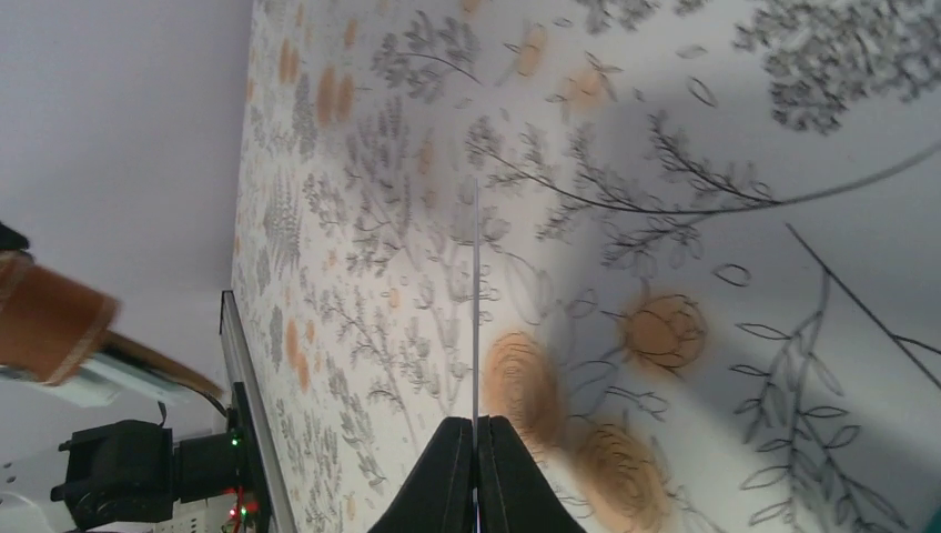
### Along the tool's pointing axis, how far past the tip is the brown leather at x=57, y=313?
1.1 cm

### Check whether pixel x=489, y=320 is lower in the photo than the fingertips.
no

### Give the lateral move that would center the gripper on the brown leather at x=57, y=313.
left: 8.9 cm

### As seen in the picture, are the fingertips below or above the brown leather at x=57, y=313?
below

